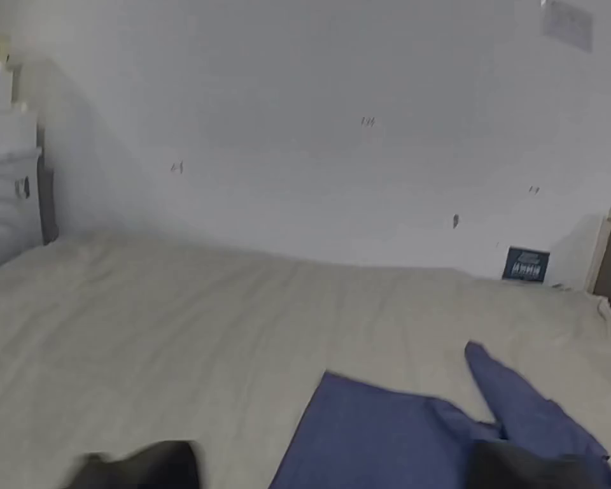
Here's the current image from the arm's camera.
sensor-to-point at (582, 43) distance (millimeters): 897
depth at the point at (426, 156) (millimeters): 1104
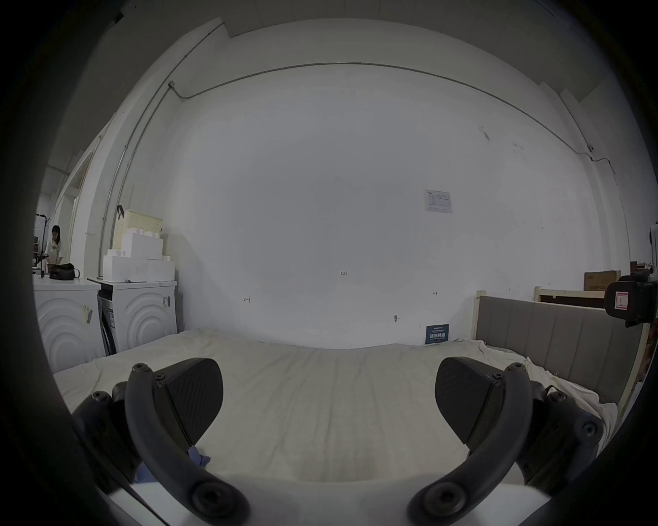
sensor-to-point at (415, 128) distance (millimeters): 1214
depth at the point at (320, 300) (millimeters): 1188
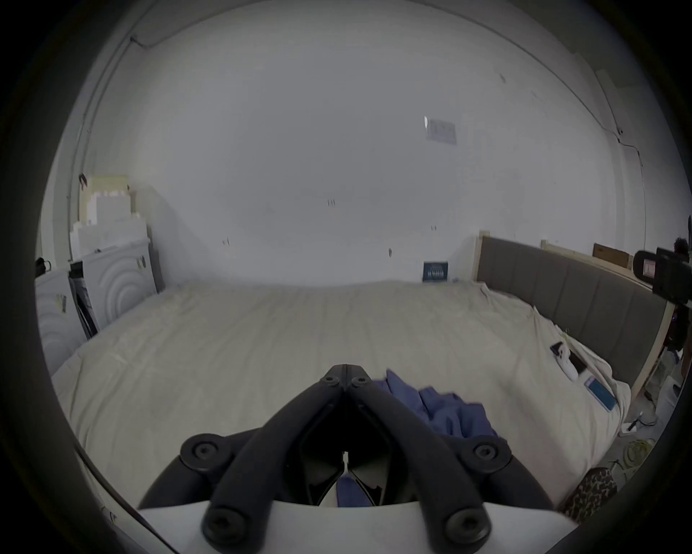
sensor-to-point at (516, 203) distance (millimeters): 1093
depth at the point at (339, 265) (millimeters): 1161
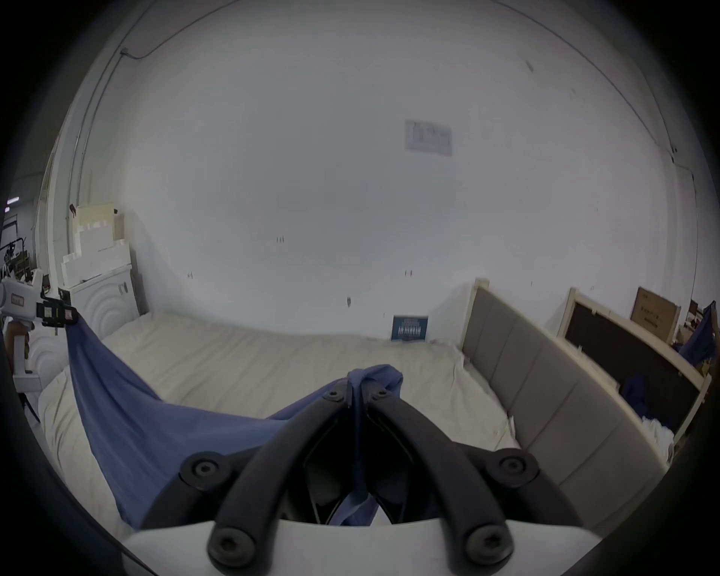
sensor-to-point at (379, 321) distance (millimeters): 1034
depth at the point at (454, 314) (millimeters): 1007
